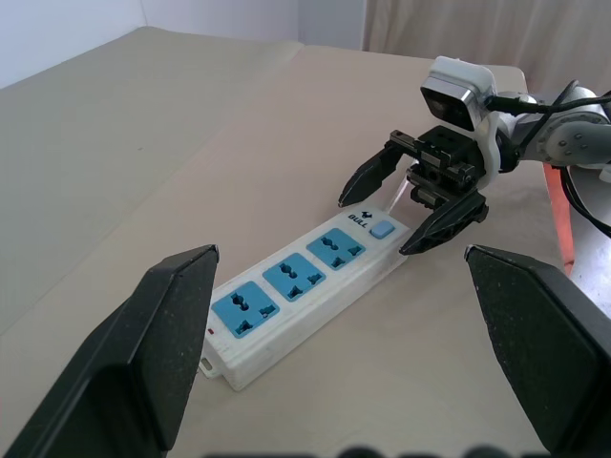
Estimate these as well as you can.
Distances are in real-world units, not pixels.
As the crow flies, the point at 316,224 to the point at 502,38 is 116.2 cm.
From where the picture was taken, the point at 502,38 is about 116.3 cm away.
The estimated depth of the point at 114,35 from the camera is 82.7 cm.
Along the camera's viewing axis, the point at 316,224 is 36.2 cm out.
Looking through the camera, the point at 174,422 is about 7.1 cm away.
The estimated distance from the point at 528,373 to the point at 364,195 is 28.3 cm.
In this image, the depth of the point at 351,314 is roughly 28.6 cm.
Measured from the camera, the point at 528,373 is 7.6 cm away.
